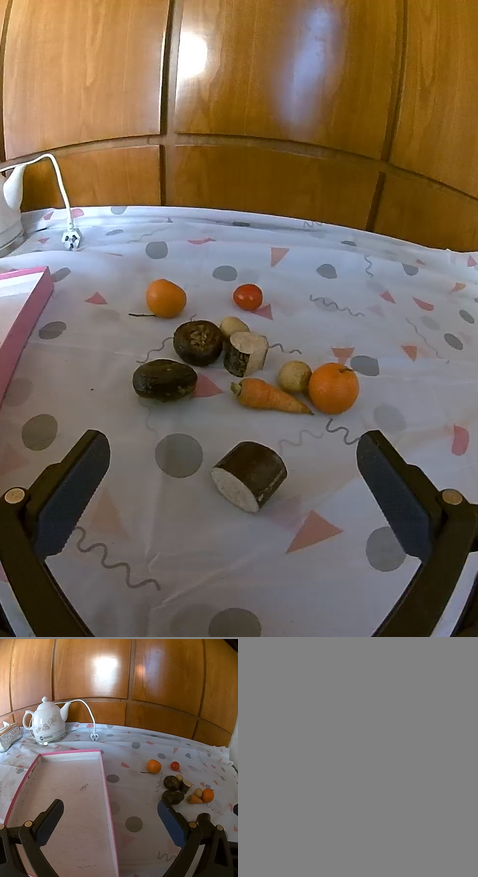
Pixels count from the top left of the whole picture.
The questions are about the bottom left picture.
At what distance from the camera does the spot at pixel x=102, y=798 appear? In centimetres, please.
About 20.7 centimetres
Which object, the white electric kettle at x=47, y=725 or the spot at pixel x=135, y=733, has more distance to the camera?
The spot at pixel x=135, y=733
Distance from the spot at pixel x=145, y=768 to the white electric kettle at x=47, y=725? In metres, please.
About 0.380 metres
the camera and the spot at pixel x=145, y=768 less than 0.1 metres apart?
No
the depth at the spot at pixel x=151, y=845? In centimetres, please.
About 13.5 centimetres
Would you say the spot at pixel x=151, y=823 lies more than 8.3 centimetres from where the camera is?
Yes
